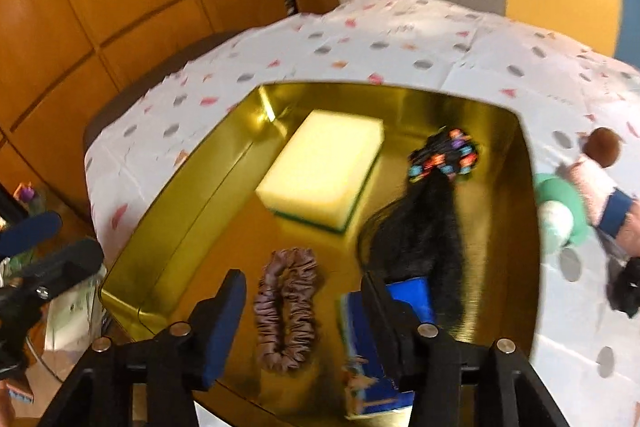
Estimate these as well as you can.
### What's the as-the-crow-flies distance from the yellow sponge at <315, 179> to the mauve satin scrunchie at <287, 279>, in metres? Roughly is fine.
0.07 metres

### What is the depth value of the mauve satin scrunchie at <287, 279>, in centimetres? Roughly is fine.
18 centimetres

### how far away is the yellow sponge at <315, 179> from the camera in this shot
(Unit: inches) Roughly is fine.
8 inches

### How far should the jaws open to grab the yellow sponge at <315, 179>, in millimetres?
71 millimetres

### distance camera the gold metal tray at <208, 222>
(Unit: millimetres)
251 millimetres

